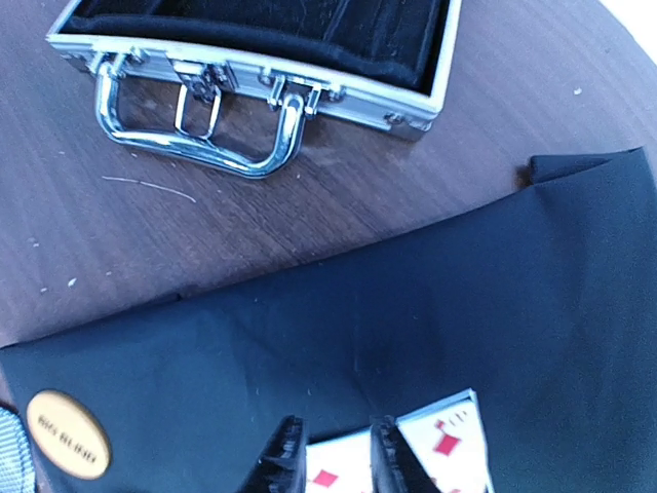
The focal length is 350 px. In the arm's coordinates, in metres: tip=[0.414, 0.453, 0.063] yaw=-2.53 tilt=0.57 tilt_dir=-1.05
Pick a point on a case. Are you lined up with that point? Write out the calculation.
Case: at (365, 62)
Where the gripper would land: (333, 398)
Offset right in the picture: about 0.012 m
Offset up in the picture: about 0.126 m
Picture right, in the arm's axes = (cos(yaw), sin(yaw)) = (cos(-2.53), sin(-2.53)) = (-0.819, -0.574)
Picture up, in the arm's axes = (-sin(yaw), cos(yaw)) = (0.574, -0.819)
Move = offset right * picture right + offset up * picture up = 0.012 * (-0.819, -0.574) + 0.126 * (0.574, -0.819) = (0.062, -0.110) m
Goal = tip + move = (0.414, 0.453) + (0.062, -0.110) = (0.476, 0.343) m
Length of the move = sqrt(0.062^2 + (-0.110)^2) = 0.126 m
Lined up (within 0.02 m)? 0.126 >= 0.02, so no
